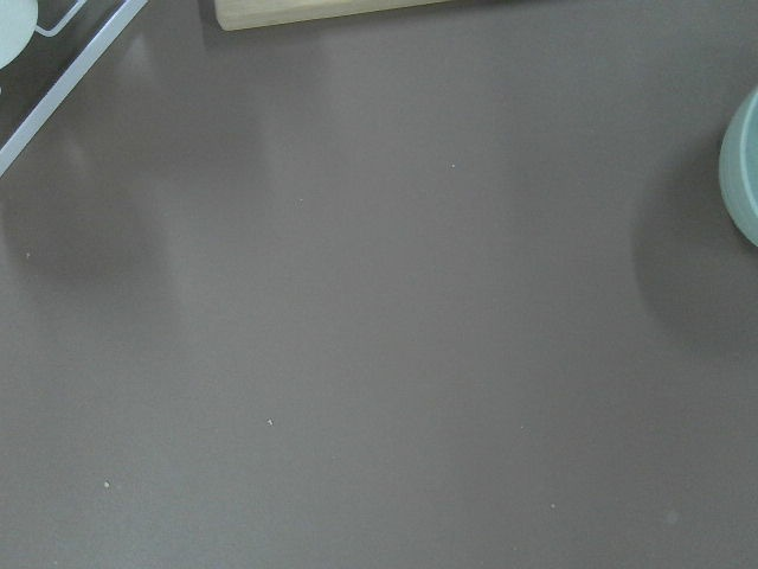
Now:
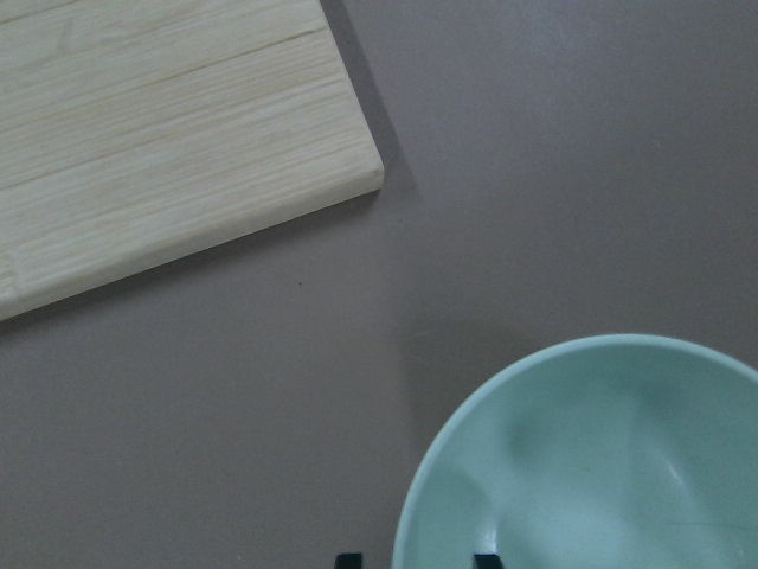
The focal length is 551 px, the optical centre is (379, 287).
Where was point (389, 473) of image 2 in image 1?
[692, 123]
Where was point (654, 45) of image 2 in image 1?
out of view
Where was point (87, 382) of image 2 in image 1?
[535, 38]
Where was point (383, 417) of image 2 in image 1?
[695, 93]
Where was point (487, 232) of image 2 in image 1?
out of view
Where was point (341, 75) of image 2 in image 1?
out of view
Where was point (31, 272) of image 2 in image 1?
out of view
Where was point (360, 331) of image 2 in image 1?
[691, 43]
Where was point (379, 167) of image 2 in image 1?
out of view
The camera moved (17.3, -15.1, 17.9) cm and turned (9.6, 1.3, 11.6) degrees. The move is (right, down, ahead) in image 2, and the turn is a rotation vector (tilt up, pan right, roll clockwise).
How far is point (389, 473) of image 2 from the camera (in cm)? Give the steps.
In image 1: (692, 123)
Lens distortion: small
Without the rotation = (692, 123) rotated by (-9.6, -1.3, -11.6) degrees = (635, 166)
Disparity in y = 166 − 473 = -307 px
Pixels from centre = 166 − 287 = -121 px
Depth = (focal length × move down − pixels from centre × move ahead) / disparity = (551 × (-15.1) − (-121) × 17.9) / (-307) = (-8320.1 − (-2165.9)) / (-307) = -6154.2 / (-307) = 20.0 cm
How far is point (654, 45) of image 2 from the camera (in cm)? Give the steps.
In image 1: out of view, so can't triangulate
Depth by eye ≈ 23.4 cm
